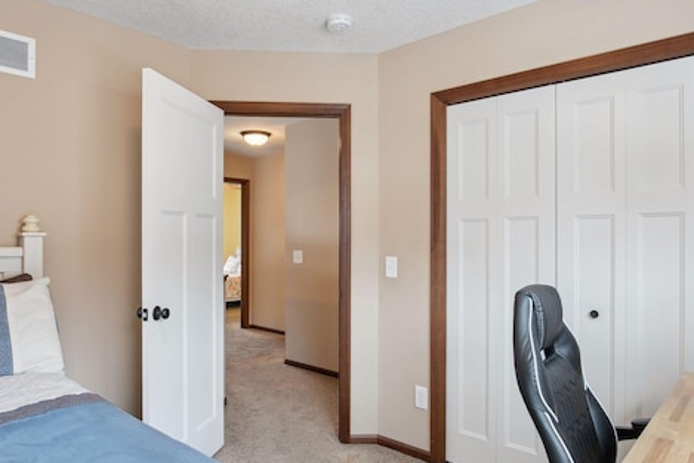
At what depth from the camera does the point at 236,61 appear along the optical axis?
2.87 meters

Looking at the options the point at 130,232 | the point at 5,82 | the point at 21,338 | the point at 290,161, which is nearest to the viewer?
the point at 21,338

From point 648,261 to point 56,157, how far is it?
288 centimetres

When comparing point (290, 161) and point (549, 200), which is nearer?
point (549, 200)

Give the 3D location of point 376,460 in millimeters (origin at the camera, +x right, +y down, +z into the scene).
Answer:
(172, 1337, 2587)

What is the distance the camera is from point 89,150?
8.04ft

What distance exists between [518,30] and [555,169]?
2.44 feet

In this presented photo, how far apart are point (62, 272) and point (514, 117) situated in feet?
8.13

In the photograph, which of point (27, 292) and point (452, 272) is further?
point (452, 272)

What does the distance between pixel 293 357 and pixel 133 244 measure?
2550 millimetres

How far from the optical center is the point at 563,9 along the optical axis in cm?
223

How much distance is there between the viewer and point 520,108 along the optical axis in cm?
236

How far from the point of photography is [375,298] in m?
2.85

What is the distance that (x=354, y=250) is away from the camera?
9.39 ft

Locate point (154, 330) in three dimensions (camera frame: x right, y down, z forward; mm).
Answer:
(-931, 481, 2161)

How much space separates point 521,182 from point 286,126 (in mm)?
3069

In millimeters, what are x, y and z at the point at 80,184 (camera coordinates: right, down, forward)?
(-1423, -251, 2413)

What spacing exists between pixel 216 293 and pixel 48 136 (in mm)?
1198

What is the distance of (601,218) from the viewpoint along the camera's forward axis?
83.1 inches

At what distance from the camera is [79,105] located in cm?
242

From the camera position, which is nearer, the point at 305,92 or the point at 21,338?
the point at 21,338

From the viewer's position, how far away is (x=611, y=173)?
2089 millimetres

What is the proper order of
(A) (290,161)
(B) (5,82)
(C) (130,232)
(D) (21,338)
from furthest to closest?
(A) (290,161)
(C) (130,232)
(B) (5,82)
(D) (21,338)
